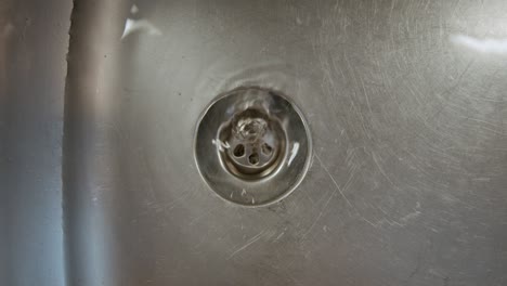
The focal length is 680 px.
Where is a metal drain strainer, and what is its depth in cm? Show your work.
Location: (252, 146)
Edge pixels: (235, 89), (270, 203)
Span in pixels = sqrt((270 - 235)**2 + (203 - 89)**2) = 119 px
True span ~ 7.5 cm
Distance = focal length * true span / span in pixels = 680 * 7.5 / 119 = 42.9 cm
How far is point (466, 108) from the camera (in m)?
0.399
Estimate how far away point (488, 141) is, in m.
0.397
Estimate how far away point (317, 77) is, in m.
0.418
